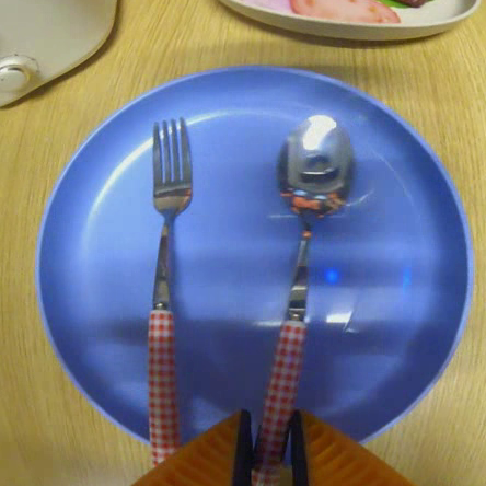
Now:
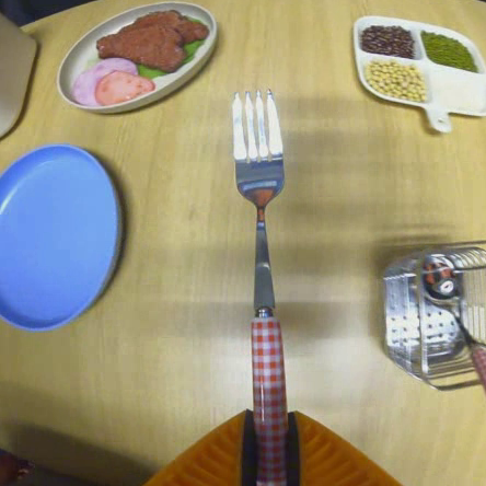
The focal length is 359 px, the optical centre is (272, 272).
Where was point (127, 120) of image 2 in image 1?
[362, 57]
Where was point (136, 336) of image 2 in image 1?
[433, 435]
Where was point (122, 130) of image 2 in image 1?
[357, 69]
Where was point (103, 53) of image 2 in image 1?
out of view
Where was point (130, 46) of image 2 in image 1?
out of view
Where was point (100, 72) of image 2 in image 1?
out of view
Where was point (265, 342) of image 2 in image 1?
moved
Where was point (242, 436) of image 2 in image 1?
on the gripper
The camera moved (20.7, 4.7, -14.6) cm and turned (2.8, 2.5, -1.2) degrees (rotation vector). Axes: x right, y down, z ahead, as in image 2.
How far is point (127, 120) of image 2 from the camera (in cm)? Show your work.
In image 1: (362, 57)
Lens distortion: too large to triangulate
Depth ≈ 32.9 cm
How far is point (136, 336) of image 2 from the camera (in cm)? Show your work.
In image 1: (433, 435)
Lens distortion: too large to triangulate
Depth ≈ 31.2 cm
